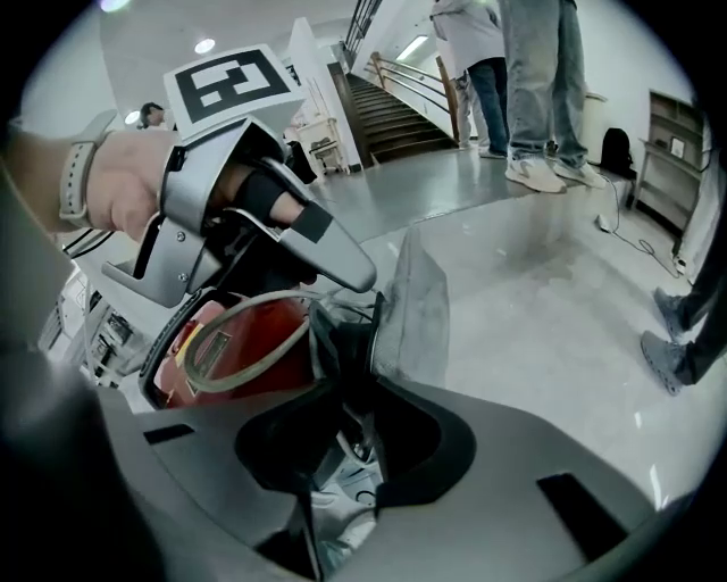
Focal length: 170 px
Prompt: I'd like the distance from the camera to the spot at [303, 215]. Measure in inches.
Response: 3.1

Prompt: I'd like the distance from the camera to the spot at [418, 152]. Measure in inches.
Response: 70.6

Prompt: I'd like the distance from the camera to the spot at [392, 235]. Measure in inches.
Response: 18.0

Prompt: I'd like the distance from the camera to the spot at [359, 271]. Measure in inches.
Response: 4.5

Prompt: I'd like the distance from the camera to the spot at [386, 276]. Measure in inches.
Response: 21.2

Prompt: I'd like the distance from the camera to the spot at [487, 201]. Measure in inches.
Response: 17.3

